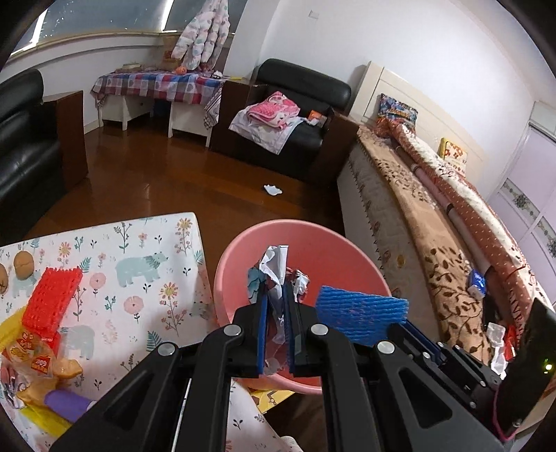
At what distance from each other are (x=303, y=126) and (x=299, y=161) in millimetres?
245

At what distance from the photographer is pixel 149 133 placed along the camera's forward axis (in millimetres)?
1422

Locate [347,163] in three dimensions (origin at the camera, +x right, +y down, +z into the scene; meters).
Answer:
(0.464, -0.469, 1.293)

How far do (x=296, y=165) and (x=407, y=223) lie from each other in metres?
0.96

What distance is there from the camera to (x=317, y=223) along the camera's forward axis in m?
1.18

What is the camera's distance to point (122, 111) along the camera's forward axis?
125.4cm

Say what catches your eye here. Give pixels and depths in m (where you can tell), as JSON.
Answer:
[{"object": "pink plastic basin", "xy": [323, 239], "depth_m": 0.309}, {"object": "crumpled wrapper", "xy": [274, 267], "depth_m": 0.120}, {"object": "red foam net", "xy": [52, 298]}, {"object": "sleeve", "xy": [361, 313], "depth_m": 0.175}, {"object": "floral tablecloth", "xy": [115, 264], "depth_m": 0.198}, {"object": "white scrap", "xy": [273, 189], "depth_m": 1.291}]

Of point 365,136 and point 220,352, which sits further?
point 365,136

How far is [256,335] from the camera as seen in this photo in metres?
0.08

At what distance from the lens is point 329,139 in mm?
1226

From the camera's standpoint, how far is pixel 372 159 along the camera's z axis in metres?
0.91

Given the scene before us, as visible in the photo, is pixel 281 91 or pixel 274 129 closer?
pixel 274 129

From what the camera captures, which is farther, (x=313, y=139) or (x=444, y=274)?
(x=313, y=139)

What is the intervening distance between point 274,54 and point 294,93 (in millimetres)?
497

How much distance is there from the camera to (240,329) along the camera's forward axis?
7.8 cm

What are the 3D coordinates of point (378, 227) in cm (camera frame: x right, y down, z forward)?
(38.1, -3.2, 73.8)

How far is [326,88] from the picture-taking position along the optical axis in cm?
142.1

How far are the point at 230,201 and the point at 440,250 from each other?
38.46 inches
